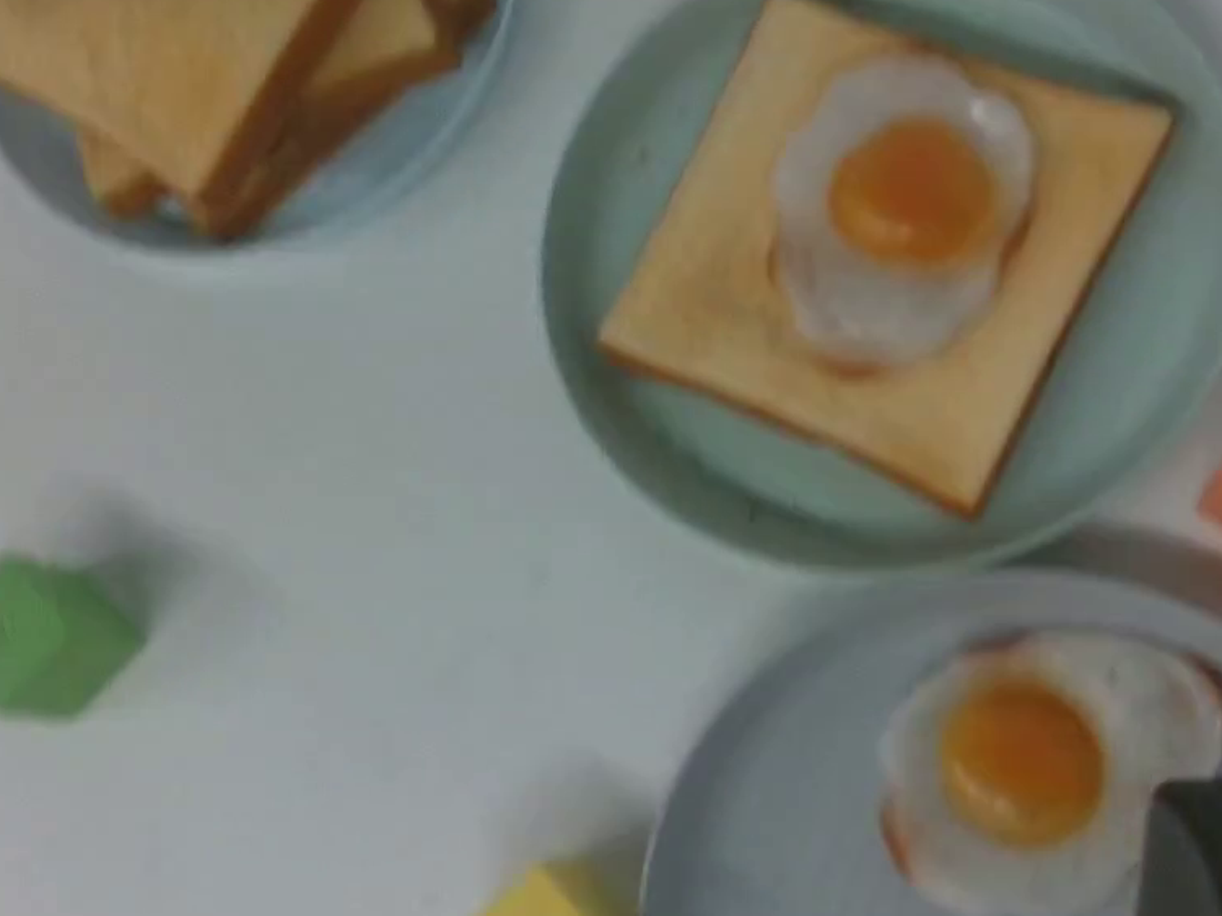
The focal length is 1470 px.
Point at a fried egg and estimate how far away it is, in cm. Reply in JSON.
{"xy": [1066, 718], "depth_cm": 37.5}
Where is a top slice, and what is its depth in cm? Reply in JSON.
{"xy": [155, 26], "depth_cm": 42.4}
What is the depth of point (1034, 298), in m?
0.366
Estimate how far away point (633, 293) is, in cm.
41.5
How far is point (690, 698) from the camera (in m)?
0.411
